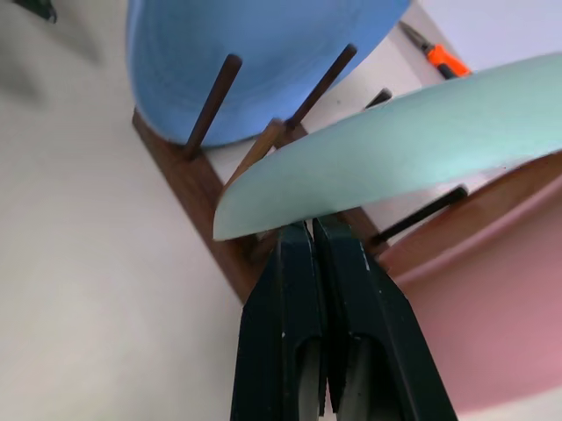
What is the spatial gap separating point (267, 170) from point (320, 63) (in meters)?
0.185

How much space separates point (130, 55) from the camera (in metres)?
0.122

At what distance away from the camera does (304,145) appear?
0.290 ft

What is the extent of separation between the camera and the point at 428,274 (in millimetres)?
103

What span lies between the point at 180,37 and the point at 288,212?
114 mm

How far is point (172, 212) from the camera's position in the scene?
22.2 centimetres

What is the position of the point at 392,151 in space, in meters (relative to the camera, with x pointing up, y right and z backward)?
(0.013, 0.025, -0.076)

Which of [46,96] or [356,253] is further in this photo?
[46,96]

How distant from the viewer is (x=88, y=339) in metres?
0.167

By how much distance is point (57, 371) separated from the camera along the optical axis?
15.7 centimetres

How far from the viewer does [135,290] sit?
7.38 inches

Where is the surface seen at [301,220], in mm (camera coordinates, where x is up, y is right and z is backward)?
(-3, 6, -90)

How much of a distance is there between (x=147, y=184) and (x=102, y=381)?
0.374ft

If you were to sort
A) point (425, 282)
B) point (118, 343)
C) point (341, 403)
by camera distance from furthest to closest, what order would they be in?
point (118, 343), point (425, 282), point (341, 403)

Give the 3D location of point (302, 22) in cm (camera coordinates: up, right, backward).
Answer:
(11.6, 1.6, -21.1)

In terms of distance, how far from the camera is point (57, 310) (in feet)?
0.548

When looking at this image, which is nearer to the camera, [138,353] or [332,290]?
[332,290]

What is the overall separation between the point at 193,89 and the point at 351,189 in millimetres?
140

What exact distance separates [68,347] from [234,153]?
159 millimetres

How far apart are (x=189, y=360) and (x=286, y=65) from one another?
0.195 metres

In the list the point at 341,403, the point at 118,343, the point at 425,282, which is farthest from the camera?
the point at 118,343

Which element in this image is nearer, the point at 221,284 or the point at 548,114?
the point at 548,114

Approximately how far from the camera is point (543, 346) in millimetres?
85
